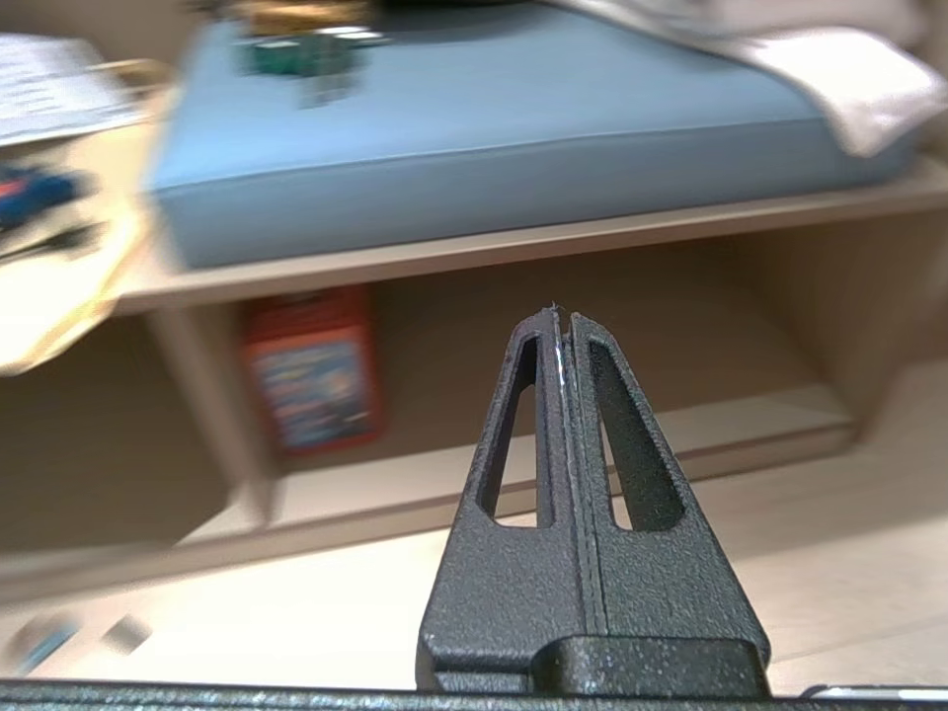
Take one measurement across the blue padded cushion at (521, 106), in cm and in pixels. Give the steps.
Actual span: about 55.6 cm
Edges: (161, 151), (773, 76)
Apparent span = sqrt((773 - 161)^2 + (151 - 76)^2) = 617 px
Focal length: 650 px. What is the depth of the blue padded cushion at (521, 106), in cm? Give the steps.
Depth = focal length * actual span / apparent span = 650 * 55.6 / 617 = 58.6 cm
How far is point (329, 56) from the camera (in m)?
0.638
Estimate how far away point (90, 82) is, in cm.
78.1
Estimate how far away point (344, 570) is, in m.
0.811
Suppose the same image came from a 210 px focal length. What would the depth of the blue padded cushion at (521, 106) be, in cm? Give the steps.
Depth = focal length * actual span / apparent span = 210 * 55.6 / 617 = 18.9 cm
